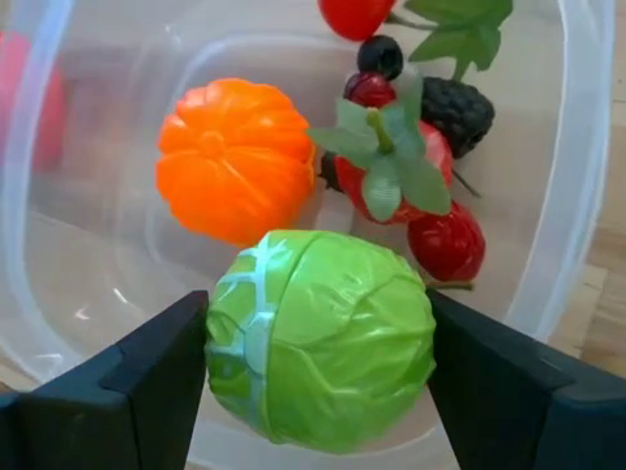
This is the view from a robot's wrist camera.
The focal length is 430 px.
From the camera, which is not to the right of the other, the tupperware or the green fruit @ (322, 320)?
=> the tupperware
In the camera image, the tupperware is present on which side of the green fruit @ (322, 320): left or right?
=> left
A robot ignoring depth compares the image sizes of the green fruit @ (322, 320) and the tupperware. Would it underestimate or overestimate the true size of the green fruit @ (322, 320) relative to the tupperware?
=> overestimate
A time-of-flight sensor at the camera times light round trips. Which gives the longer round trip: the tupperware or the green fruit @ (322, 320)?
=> the tupperware
